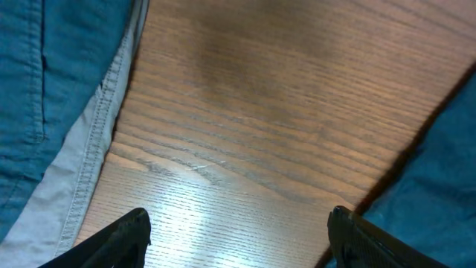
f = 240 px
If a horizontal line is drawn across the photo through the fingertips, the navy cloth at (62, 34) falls above it.
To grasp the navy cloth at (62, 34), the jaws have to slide left.
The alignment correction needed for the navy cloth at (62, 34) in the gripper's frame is 4.9 inches to the left and 2.4 inches up.
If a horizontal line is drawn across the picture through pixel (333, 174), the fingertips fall below it.
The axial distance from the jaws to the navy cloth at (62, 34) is 4.4 inches.
